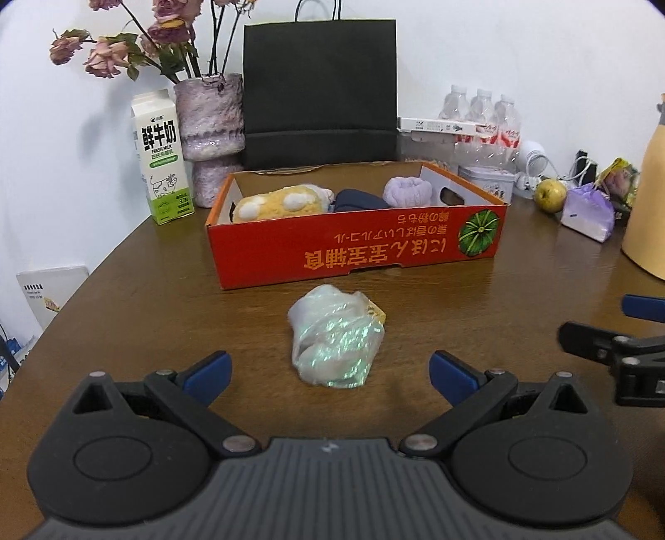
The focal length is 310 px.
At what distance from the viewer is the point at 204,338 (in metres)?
0.245

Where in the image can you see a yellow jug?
[651, 199]

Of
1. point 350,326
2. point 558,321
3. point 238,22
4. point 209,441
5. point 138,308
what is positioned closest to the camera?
point 209,441

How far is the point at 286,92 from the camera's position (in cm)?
43.5

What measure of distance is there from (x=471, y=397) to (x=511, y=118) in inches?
26.65

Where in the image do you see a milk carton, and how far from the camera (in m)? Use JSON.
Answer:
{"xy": [162, 158], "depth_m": 0.430}

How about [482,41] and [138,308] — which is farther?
[482,41]

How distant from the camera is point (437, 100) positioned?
541 mm

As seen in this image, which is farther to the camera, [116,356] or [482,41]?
[482,41]

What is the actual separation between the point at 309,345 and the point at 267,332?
0.070m

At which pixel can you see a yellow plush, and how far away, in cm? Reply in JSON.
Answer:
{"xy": [278, 204], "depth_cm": 31.6}

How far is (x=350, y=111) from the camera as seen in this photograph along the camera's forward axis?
45.3cm

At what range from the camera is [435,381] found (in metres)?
0.131

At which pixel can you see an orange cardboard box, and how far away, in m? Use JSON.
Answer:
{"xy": [357, 245], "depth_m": 0.301}

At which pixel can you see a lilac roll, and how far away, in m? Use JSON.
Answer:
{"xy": [410, 191], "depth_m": 0.407}

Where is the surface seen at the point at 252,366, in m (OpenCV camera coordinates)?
(-0.058, 0.066, 0.220)

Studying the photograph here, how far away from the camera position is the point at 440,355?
129 mm

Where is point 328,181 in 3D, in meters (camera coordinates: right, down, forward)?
(-0.003, -0.155, 0.485)

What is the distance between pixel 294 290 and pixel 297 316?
0.097m

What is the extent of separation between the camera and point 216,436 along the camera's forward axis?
0.201 ft

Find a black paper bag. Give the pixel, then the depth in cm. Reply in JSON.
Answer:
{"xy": [320, 91], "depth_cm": 43.6}

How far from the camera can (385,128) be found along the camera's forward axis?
1.527 ft

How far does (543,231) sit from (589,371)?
0.318m
